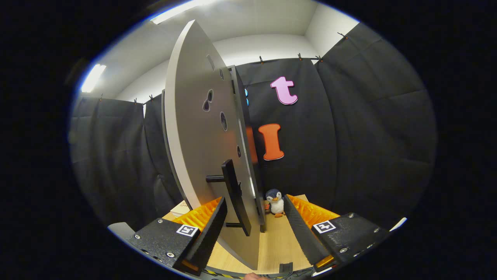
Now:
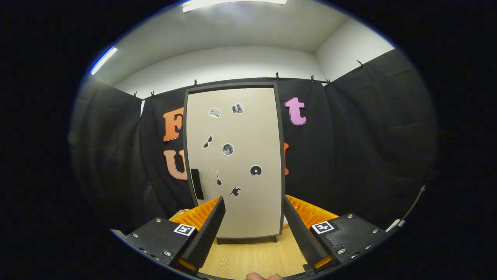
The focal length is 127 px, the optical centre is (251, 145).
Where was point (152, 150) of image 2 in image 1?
[158, 147]
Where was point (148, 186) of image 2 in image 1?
[155, 182]
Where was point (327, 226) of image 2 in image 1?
on the gripper
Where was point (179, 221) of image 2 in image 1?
on the gripper
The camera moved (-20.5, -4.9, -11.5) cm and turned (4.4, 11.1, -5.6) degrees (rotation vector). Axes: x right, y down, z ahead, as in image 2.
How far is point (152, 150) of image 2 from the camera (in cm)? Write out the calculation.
Match in image 1: (158, 147)
Lens distortion: too large to triangulate
Depth ≈ 88.6 cm
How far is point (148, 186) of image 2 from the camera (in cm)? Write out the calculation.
Match in image 1: (155, 182)
Lens distortion: too large to triangulate
Depth ≈ 81.1 cm
